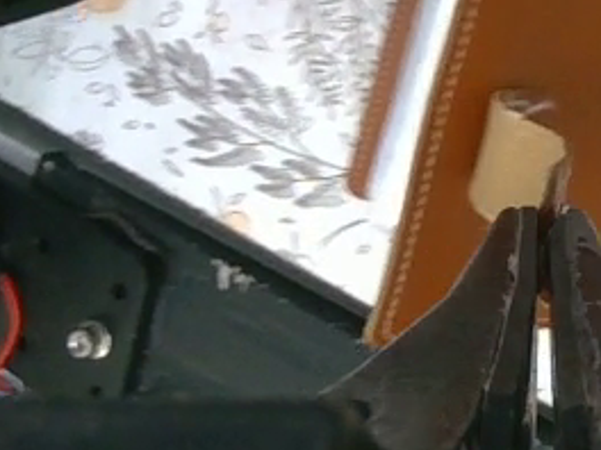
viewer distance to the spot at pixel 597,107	8.8 in
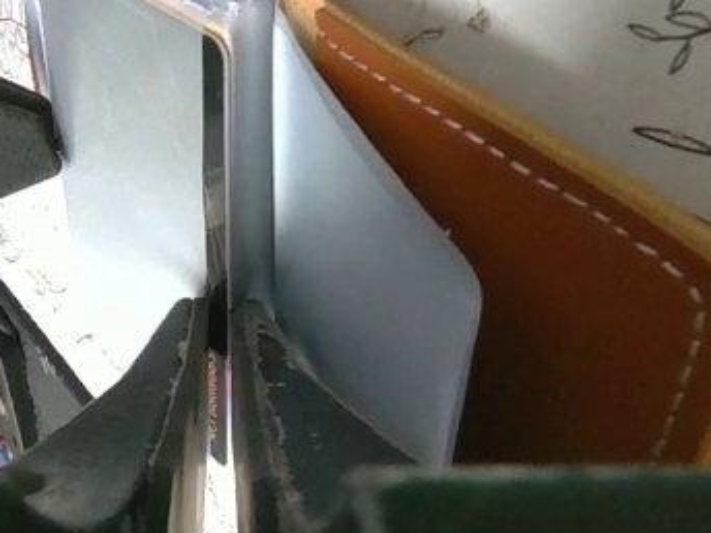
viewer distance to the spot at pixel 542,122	3.8 in
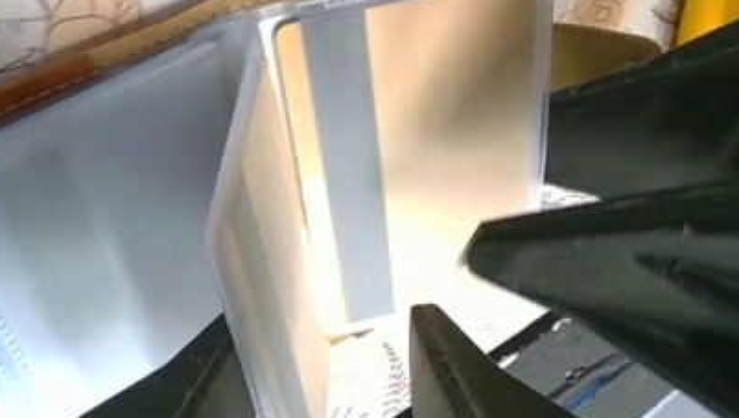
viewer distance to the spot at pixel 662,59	6.8 in
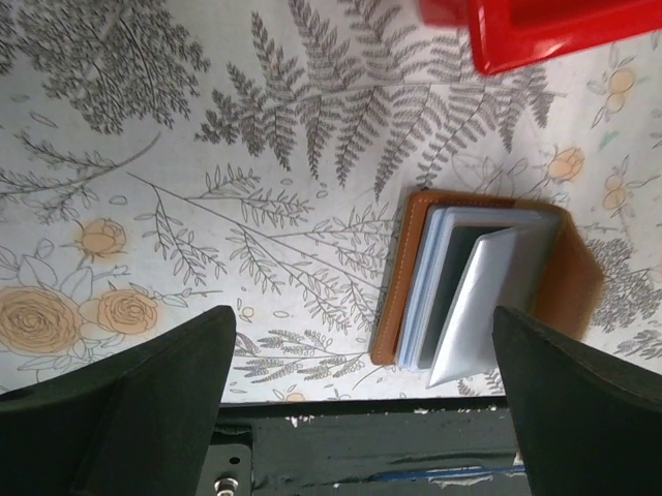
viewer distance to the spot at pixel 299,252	8.6 in
